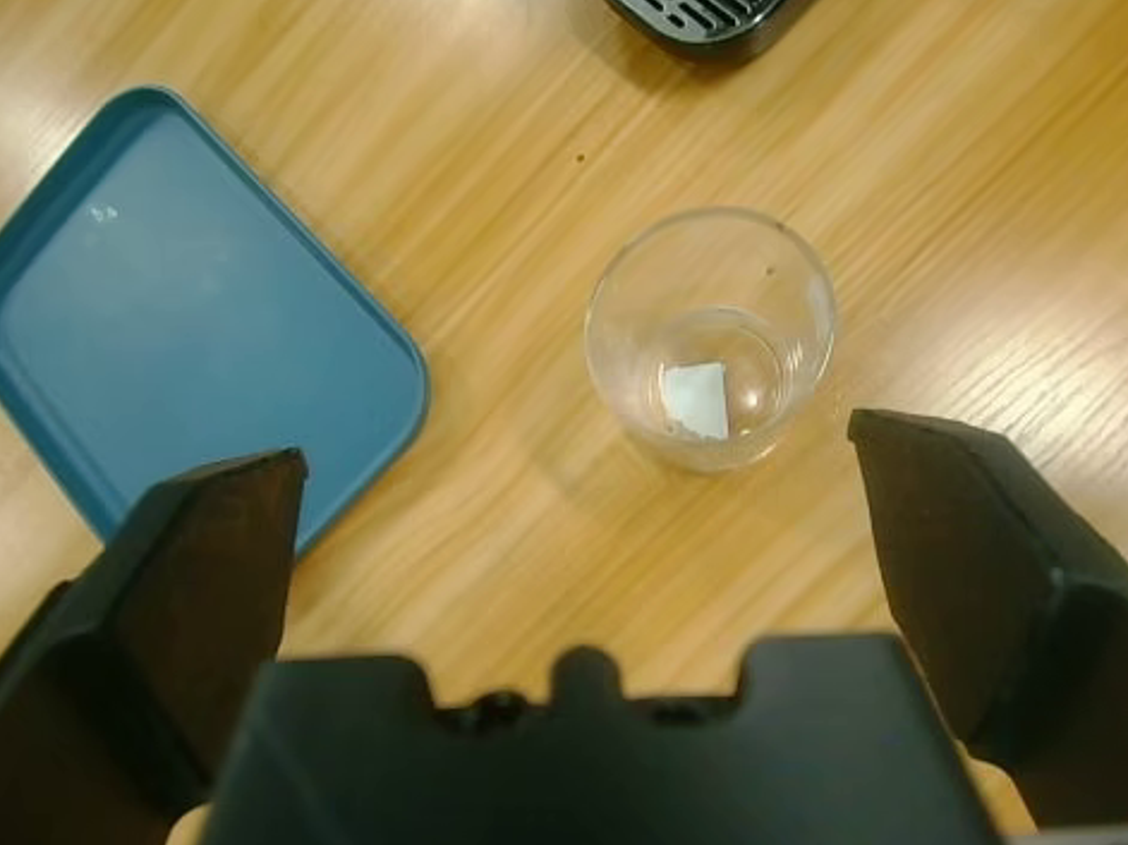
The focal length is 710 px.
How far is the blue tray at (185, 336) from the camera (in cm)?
35.2
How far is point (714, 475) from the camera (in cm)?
28.6
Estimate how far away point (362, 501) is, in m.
0.318
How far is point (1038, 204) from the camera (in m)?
0.266
